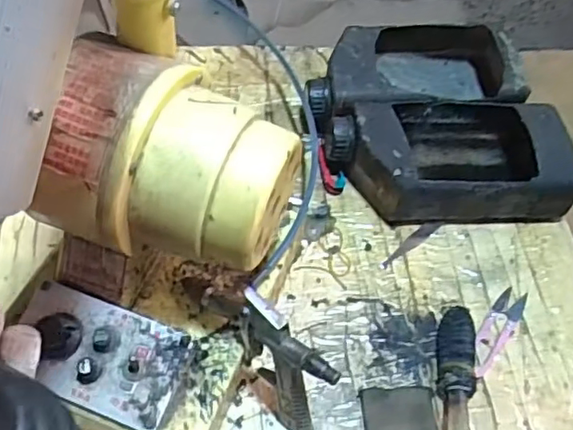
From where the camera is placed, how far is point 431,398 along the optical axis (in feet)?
1.535

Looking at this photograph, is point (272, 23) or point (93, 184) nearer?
point (93, 184)

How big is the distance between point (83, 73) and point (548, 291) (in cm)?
42.9

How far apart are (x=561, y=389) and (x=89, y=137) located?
1.336 feet

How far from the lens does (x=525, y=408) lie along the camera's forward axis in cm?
47.2

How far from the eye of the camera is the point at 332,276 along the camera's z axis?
53.0 centimetres

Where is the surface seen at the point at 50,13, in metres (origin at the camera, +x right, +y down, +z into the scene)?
(-0.079, -0.068, 0.203)

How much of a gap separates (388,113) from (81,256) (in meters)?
0.309

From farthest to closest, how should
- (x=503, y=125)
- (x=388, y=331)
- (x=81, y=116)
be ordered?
(x=503, y=125), (x=388, y=331), (x=81, y=116)

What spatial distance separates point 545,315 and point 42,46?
463mm

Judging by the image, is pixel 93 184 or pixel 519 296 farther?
pixel 519 296

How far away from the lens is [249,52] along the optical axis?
2.251 feet

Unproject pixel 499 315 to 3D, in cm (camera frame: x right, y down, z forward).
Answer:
(18.3, 8.6, 52.0)

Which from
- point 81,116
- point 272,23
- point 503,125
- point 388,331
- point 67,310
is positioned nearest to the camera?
point 81,116

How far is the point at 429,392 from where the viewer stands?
47.0 centimetres

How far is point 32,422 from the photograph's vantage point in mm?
262

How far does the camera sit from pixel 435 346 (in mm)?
495

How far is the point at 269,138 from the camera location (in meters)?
0.346

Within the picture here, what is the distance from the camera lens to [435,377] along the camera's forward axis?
47.8cm

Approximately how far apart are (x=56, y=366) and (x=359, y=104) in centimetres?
35.4

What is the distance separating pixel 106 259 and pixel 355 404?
0.215m

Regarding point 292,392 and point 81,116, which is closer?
point 81,116

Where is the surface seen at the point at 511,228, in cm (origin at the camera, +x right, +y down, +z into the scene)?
(21.4, 1.3, 57.6)
